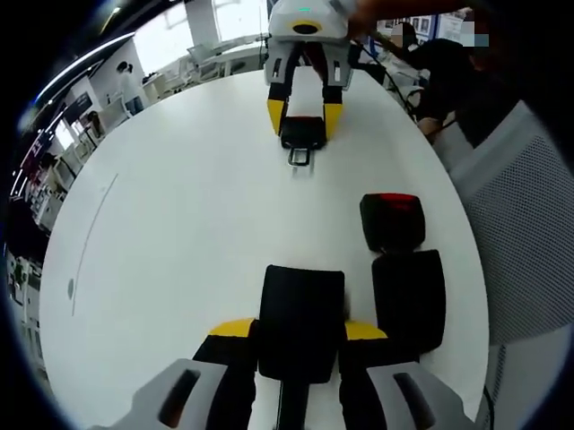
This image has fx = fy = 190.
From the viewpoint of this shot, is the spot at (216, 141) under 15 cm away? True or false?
false

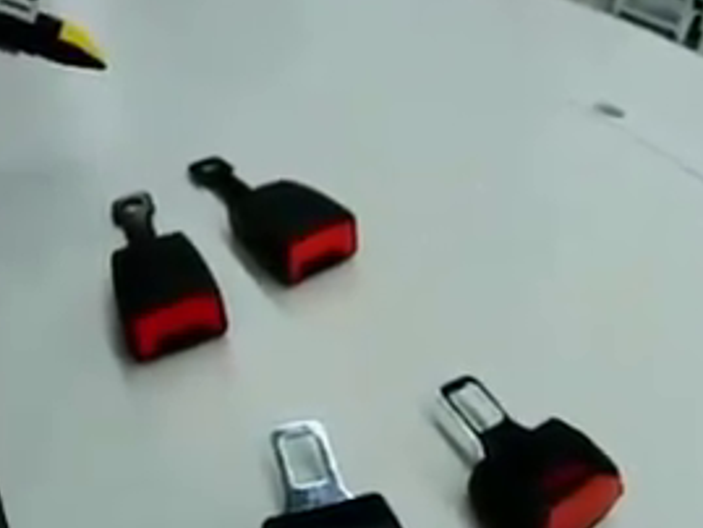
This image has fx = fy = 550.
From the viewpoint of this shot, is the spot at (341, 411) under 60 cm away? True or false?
true

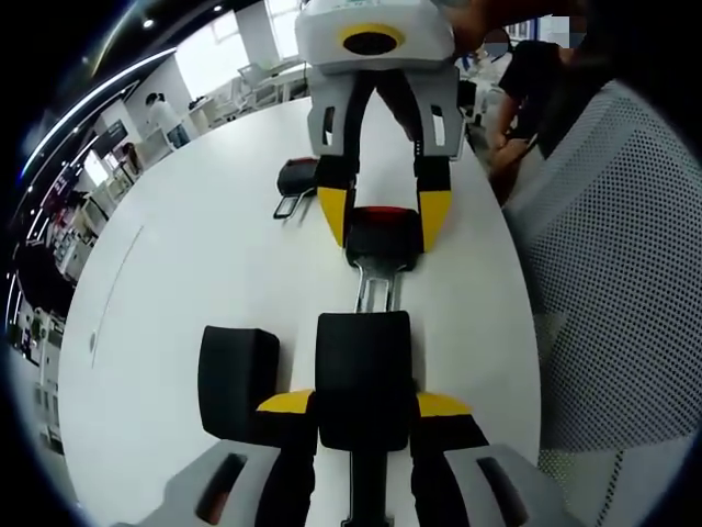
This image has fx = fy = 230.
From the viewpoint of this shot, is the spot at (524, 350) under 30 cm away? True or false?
true

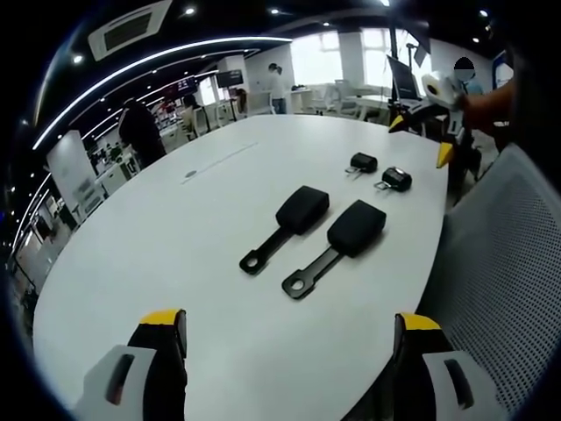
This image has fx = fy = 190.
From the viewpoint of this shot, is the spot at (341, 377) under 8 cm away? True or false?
false

